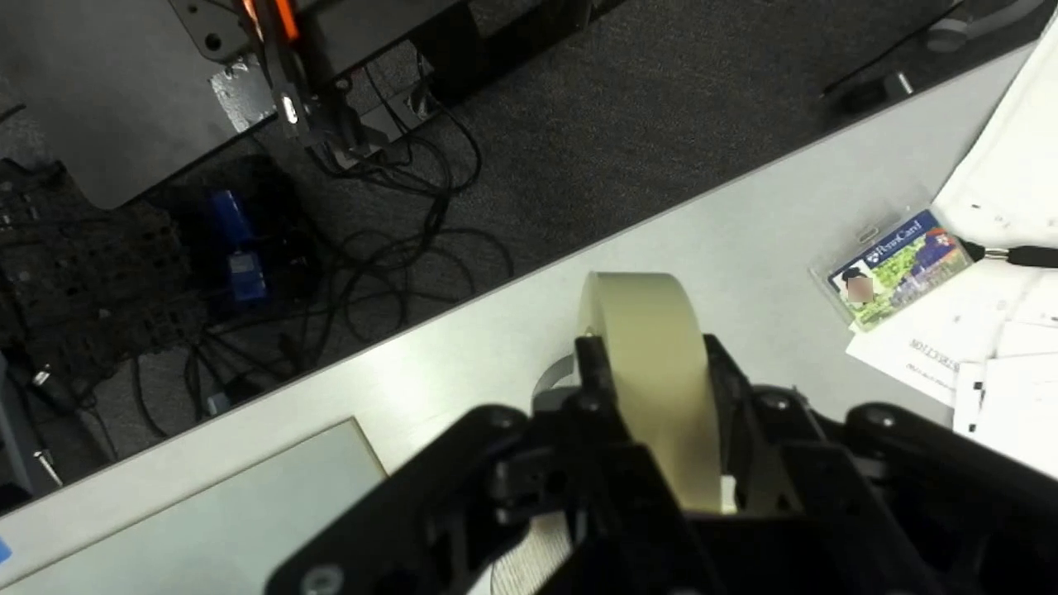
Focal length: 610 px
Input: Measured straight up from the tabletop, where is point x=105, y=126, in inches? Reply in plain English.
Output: Its height is 1.6 inches.
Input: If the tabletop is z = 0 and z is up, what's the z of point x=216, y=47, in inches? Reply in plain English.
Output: Its height is 2.1 inches.
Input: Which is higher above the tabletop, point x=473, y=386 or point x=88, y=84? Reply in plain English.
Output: Point x=88, y=84 is higher.
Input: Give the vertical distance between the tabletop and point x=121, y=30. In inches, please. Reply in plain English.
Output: Its height is 1.7 inches.
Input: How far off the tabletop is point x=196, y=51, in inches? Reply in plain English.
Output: Its height is 1.7 inches.
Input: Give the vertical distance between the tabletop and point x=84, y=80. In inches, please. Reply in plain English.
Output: Its height is 1.7 inches.
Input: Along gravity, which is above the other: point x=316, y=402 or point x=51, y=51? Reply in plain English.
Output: Point x=51, y=51 is higher.
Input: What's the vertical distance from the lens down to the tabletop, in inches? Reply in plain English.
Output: It's 19.0 inches up.
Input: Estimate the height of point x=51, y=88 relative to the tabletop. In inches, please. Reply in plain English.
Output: Its height is 1.7 inches.
